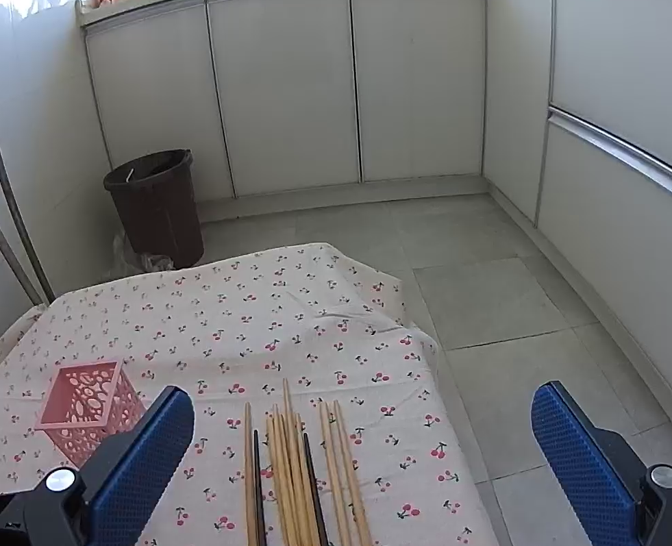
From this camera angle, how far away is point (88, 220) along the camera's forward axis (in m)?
1.053

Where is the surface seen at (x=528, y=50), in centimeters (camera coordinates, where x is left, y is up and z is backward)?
(-46.3, 54.9, -85.3)

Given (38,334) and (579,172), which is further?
(579,172)

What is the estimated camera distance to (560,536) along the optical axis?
0.454m

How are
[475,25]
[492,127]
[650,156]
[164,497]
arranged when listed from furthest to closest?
1. [492,127]
2. [475,25]
3. [650,156]
4. [164,497]

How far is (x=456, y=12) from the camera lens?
1024 millimetres

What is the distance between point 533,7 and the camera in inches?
30.20

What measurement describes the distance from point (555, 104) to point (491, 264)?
0.440m

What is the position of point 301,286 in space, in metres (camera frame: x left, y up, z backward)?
(0.046, -0.017, -0.565)

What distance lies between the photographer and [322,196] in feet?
4.400

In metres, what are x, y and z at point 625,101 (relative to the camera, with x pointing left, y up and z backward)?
(-0.494, 0.301, -0.560)

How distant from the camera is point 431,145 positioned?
4.129ft

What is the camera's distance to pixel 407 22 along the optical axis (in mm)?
1040

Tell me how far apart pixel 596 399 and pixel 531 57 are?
0.789 metres

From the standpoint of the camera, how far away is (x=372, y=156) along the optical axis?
4.176 feet

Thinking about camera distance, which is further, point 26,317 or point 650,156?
point 26,317

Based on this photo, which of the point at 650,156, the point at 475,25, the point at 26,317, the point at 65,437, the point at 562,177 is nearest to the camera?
the point at 65,437

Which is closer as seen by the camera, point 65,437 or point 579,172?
point 65,437

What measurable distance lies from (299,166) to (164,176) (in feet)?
1.434

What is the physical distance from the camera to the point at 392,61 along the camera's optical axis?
1105 millimetres

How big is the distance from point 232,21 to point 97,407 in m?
1.059

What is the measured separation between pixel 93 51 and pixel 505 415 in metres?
1.421

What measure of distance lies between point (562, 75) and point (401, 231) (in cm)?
64.0
